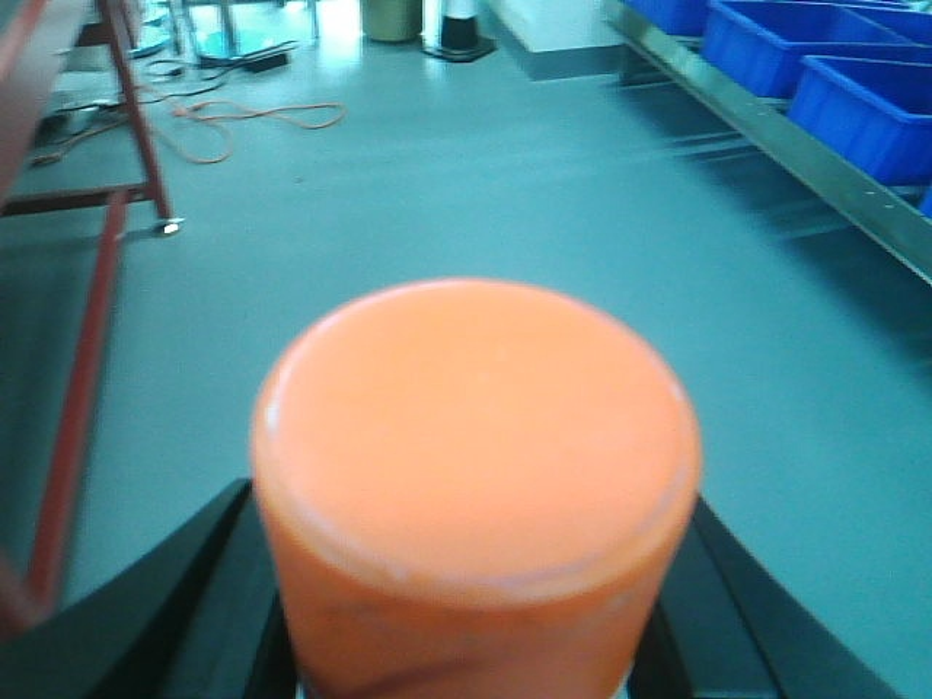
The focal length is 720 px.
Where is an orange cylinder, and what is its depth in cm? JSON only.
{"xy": [476, 450], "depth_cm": 7.9}
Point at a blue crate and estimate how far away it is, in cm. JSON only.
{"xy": [865, 108], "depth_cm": 156.7}
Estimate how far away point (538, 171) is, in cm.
219.6
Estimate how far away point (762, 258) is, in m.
1.920
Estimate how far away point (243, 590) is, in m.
0.095
